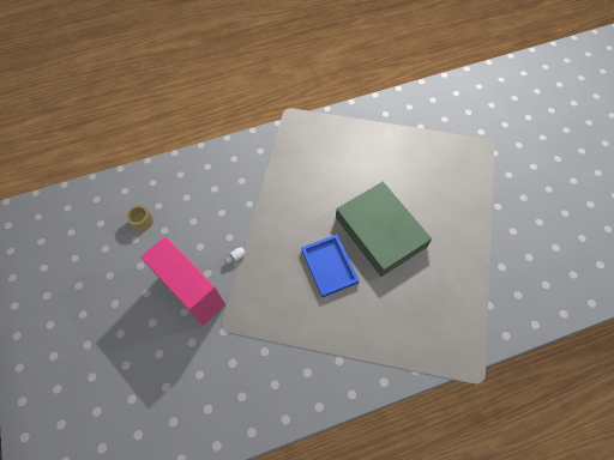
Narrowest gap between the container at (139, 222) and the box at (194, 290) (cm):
8
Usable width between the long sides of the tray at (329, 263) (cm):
5
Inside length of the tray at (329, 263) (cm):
8
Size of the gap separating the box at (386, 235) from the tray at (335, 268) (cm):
2
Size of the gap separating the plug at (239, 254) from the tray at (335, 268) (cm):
9
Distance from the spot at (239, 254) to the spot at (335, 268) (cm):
16
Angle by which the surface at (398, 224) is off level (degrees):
0
